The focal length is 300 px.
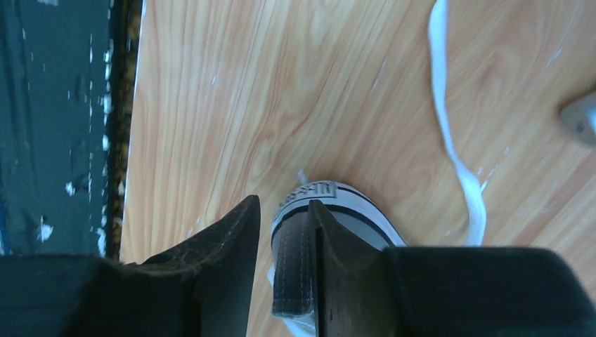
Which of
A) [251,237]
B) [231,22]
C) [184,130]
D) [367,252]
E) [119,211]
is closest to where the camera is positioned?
[367,252]

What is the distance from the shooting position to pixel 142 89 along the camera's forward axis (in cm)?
15.6

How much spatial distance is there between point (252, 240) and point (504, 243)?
188mm

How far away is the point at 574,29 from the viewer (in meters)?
0.145

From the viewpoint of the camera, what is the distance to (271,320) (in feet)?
0.808

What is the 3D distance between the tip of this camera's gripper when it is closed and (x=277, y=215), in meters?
0.027

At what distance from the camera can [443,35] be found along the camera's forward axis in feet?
0.477

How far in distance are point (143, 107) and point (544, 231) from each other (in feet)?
0.879

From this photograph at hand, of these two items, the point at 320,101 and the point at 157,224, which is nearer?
the point at 320,101

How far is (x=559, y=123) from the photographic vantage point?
6.63 inches

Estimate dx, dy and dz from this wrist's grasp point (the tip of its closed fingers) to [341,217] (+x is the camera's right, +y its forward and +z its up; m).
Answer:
(0.030, 0.005, -0.008)

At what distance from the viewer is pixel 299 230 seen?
5.85 inches

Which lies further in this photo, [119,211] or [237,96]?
[119,211]

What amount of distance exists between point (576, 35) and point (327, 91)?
0.124 meters

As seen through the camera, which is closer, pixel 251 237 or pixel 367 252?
pixel 367 252

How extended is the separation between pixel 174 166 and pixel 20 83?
85 mm

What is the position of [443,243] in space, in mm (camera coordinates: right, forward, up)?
(104, 210, -54)

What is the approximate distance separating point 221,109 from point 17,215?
0.155 meters

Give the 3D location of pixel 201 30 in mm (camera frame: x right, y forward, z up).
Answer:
(-45, 143, 65)

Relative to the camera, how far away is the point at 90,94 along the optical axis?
0.516 feet

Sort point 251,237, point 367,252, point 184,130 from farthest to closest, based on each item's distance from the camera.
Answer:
point 184,130 > point 251,237 > point 367,252

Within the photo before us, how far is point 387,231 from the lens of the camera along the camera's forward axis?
0.172 m

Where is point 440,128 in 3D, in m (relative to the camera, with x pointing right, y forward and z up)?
(0.082, 0.169, 0.021)

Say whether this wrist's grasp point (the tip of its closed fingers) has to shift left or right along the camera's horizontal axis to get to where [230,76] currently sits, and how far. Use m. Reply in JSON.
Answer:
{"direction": "left", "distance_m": 0.027}

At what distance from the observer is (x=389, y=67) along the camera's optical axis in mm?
152

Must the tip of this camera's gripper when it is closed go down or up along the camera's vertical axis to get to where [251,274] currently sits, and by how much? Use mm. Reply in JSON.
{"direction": "down", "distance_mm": 26}

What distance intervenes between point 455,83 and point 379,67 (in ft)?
0.137
